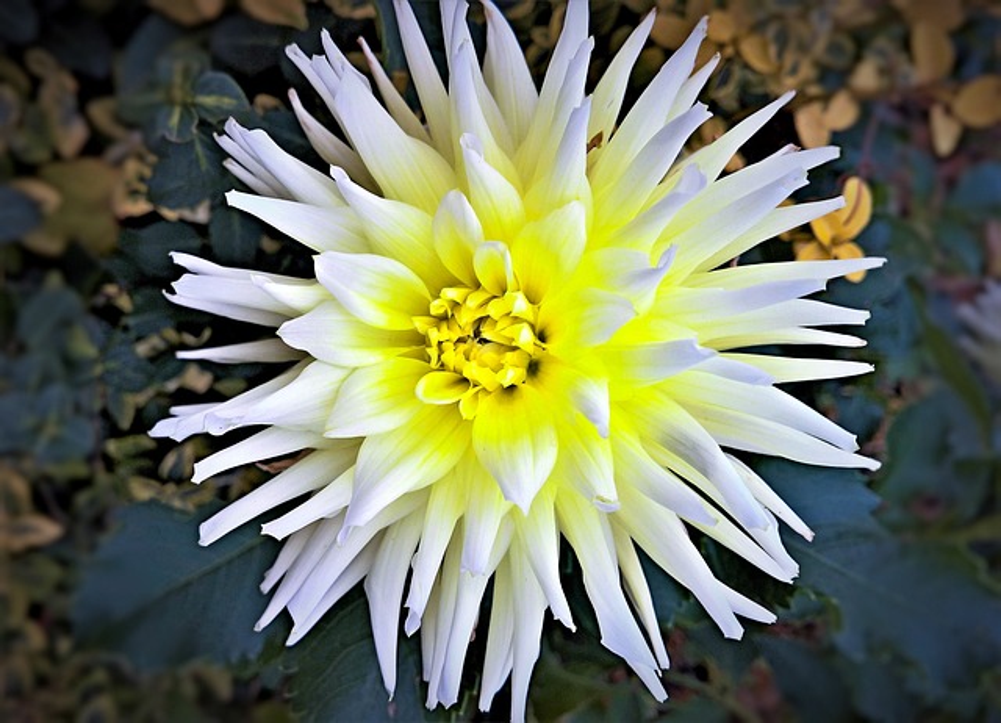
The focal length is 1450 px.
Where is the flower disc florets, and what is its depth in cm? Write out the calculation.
Location: (477, 345)
Edges: (423, 399), (526, 298)
Apparent size = sqrt((526 - 423)**2 + (399 - 298)**2) = 144 px
Actual size ~ 3.4 cm
Distance = focal length * actual size / apparent size = 1450 * 3.4 / 144 = 34.2 cm
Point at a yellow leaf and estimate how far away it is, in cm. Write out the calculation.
Location: (931, 52)
Edges: (925, 21), (934, 80)
Apparent size = sqrt((934 - 925)**2 + (80 - 21)**2) = 60 px
Actual size ~ 2.4 cm
Distance = focal length * actual size / apparent size = 1450 * 2.4 / 60 = 58.0 cm
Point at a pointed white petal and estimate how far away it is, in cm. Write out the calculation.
Location: (280, 490)
Edges: (199, 537), (355, 446)
Apparent size = sqrt((355 - 199)**2 + (537 - 446)**2) = 181 px
Actual size ~ 4.4 cm
Distance = focal length * actual size / apparent size = 1450 * 4.4 / 181 = 35.2 cm
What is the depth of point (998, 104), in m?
0.58
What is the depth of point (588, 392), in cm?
32.4
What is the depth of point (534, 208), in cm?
33.6
